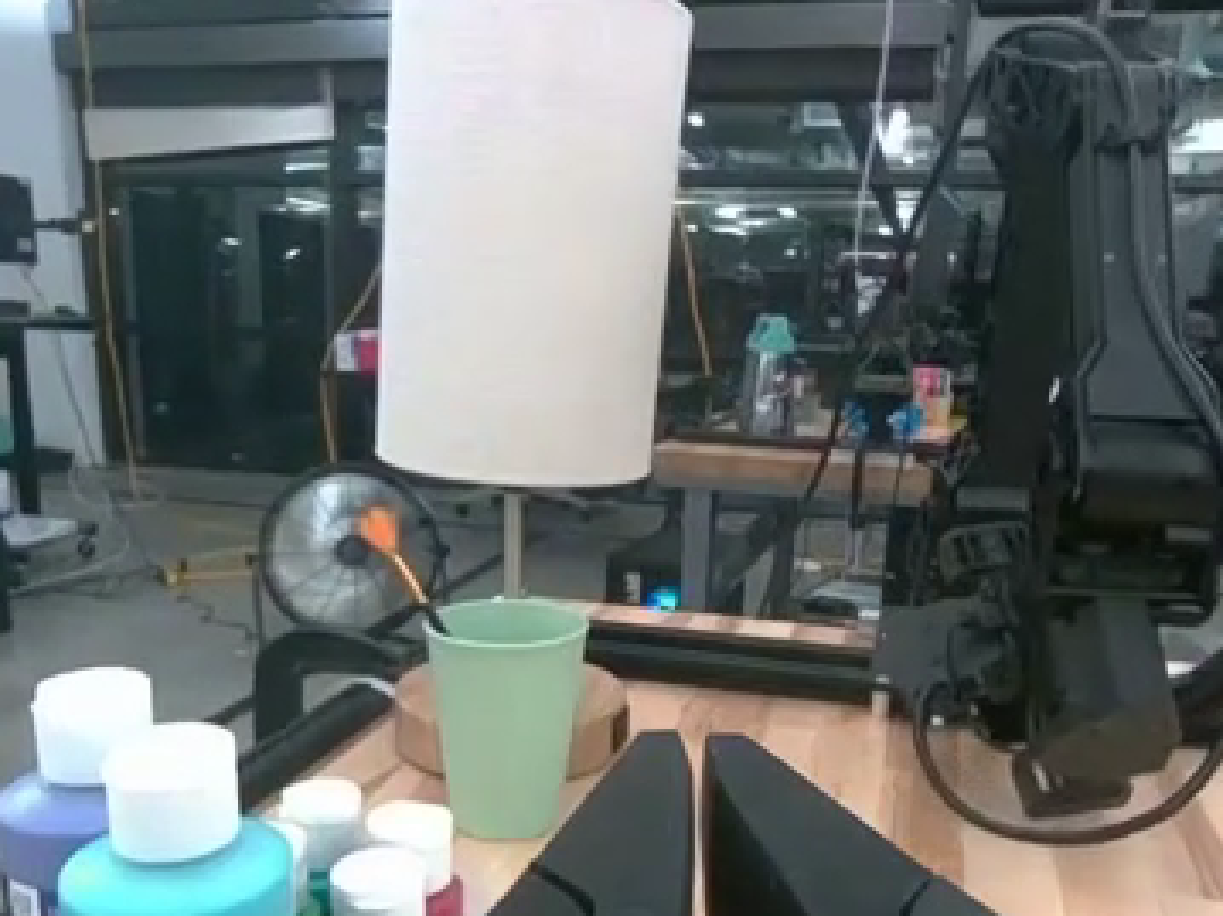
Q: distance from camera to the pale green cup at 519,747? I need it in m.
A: 0.531 metres
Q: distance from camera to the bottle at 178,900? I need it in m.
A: 0.234 metres
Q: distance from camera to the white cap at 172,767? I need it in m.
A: 0.237 metres
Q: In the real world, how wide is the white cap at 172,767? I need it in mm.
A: 26 millimetres
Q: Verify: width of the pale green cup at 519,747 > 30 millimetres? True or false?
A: true
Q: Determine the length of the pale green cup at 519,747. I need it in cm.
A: 12.0 centimetres
